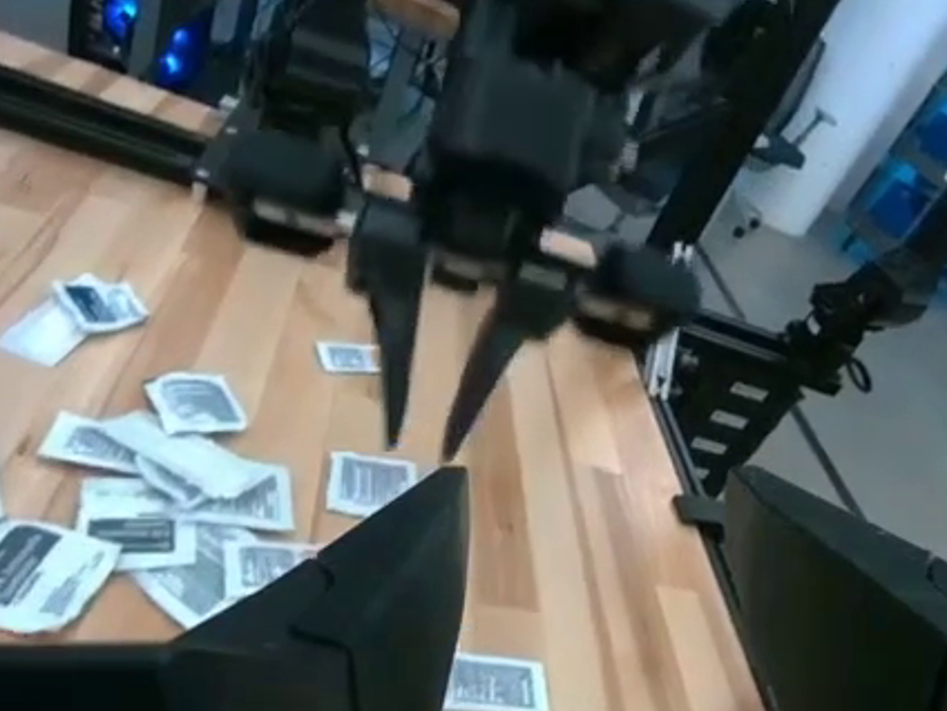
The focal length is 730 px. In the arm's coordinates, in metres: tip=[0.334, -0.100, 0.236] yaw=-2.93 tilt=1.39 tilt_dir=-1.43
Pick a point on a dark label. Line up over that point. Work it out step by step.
Dark label: at (3, 575)
Spot straight below the gripper: below the picture
Offset right in the picture: about -0.165 m
Offset up in the picture: about 0.133 m
Picture right, in the arm's axes = (cos(yaw), sin(yaw)) = (cos(-2.93), sin(-2.93)) = (-0.978, -0.210)
Picture up, in the arm's axes = (-sin(yaw), cos(yaw)) = (0.210, -0.978)
Move = offset right * picture right + offset up * picture up = -0.165 * (-0.978, -0.210) + 0.133 * (0.210, -0.978) = (0.189, -0.095) m
New position = tip + move = (0.334, -0.100) + (0.189, -0.095) = (0.523, -0.195) m
Length of the move = sqrt(0.189^2 + (-0.095)^2) = 0.212 m
Already lined up (within 0.02 m)? 0.212 >= 0.02, so no
